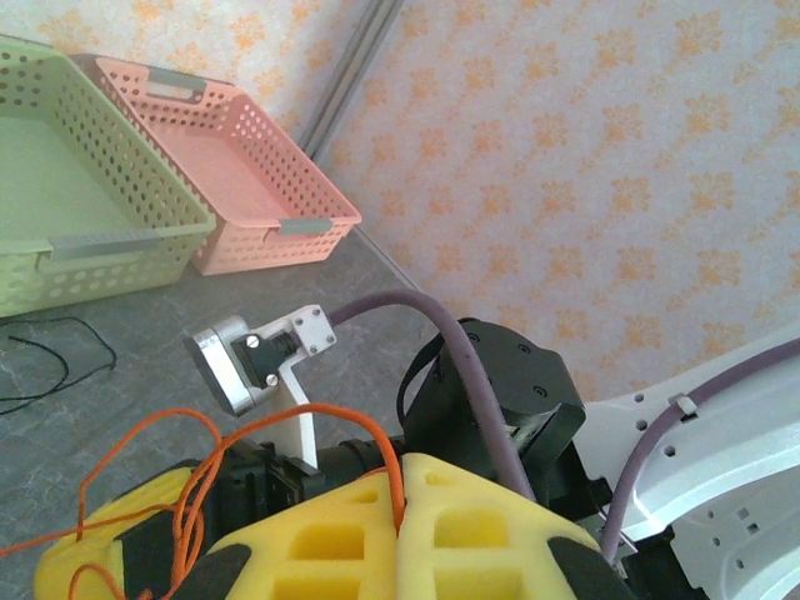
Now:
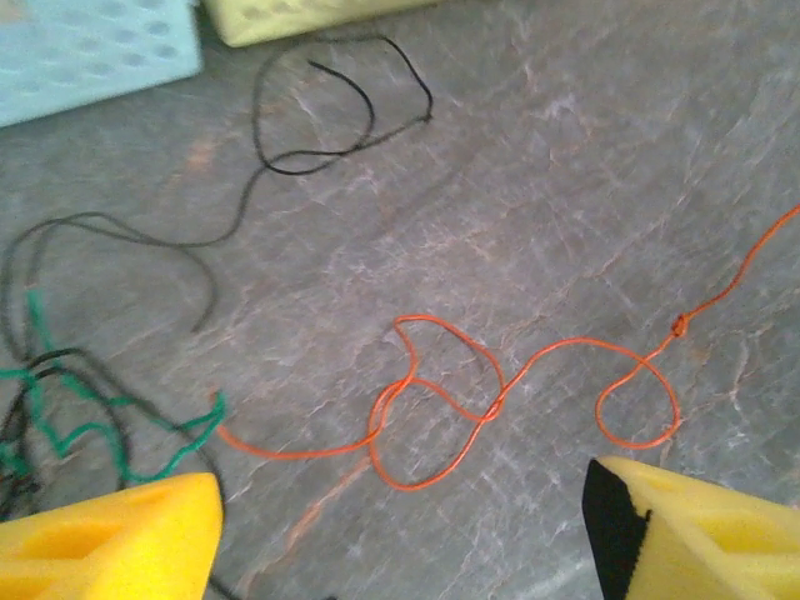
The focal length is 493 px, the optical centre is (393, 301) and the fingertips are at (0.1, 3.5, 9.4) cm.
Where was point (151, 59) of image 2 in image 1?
out of view
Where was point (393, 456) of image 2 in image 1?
out of view
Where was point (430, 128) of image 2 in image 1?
[115, 373]
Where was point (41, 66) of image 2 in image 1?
out of view
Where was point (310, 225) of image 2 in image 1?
[9, 453]
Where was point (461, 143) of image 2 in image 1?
[140, 381]
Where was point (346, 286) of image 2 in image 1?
[45, 495]
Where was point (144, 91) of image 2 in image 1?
out of view
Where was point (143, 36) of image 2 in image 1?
out of view
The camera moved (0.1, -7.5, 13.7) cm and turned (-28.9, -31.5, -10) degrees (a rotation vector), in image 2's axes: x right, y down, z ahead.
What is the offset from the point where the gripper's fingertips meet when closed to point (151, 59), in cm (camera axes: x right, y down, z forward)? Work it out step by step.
Match in image 1: out of view, so can't triangulate
Depth by eye ≈ 22.6 cm
Right of the camera ≈ -11.2 cm
Down from the camera ≈ -11.2 cm
From the fingertips = (right, down, depth) − fingertips = (-11.2, -11.2, 22.6) − (0.1, 3.5, 9.4) = (-11.3, -14.7, 13.2) cm
Would the fingertips close on that exact spot? no
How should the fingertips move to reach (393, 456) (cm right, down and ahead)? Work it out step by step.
Match in image 1: out of view, so can't triangulate
Depth by eye ≈ 22.6 cm
Right of the camera = (x − centre x) × depth ÷ focal length = (393 − 393) × 22.6 ÷ 493 = 0.0 cm
Down from the camera = (y − centre y) × depth ÷ focal length = (456 − 301) × 22.6 ÷ 493 = 7.1 cm
From the fingertips = (right, down, depth) − fingertips = (0.0, 7.1, 22.6) − (0.1, 3.5, 9.4) = (-0.1, 3.6, 13.2) cm
Would the fingertips close on that exact spot? no
